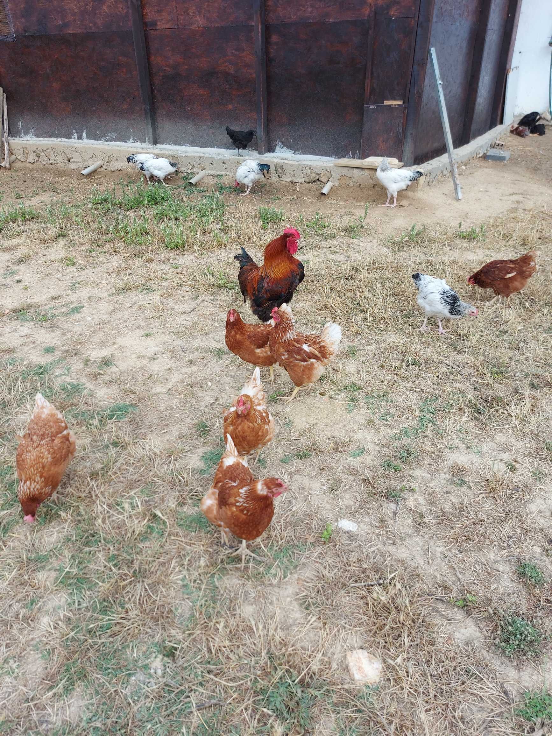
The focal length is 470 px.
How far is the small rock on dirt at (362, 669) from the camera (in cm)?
209.4
